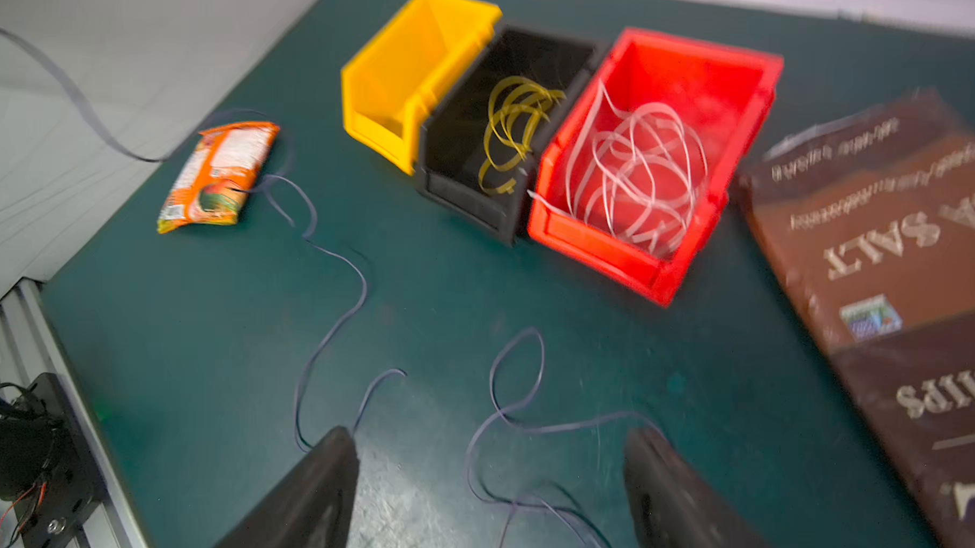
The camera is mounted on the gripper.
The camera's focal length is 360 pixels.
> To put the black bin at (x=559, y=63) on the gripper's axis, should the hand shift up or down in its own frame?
up
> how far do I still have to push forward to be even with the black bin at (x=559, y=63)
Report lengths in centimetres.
36 centimetres
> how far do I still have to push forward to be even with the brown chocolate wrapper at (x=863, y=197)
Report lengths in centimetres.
19 centimetres
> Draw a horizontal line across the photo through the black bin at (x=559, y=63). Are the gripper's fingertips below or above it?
below
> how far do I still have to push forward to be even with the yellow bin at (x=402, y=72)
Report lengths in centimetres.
41 centimetres
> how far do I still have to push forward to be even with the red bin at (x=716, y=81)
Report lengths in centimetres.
27 centimetres
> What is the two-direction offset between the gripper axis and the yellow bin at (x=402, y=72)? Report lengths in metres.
0.10 metres to the left, then 0.07 metres up
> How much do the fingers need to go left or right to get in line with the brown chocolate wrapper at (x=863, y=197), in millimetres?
275 millimetres to the right
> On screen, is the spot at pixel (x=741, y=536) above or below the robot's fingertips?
below
